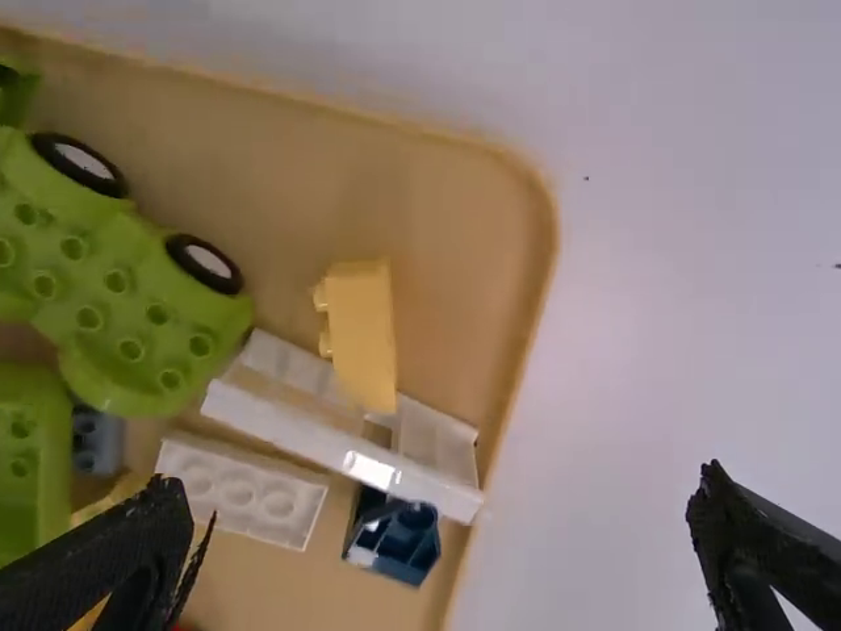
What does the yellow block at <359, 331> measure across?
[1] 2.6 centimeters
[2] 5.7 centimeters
1
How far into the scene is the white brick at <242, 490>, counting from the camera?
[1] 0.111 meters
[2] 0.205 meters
2
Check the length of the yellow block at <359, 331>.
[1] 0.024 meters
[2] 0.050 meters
2
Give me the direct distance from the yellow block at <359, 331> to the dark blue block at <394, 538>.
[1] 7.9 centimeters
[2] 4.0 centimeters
1
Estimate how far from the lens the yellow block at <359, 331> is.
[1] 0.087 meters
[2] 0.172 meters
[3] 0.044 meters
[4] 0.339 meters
2
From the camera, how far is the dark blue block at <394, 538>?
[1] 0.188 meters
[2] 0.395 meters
1
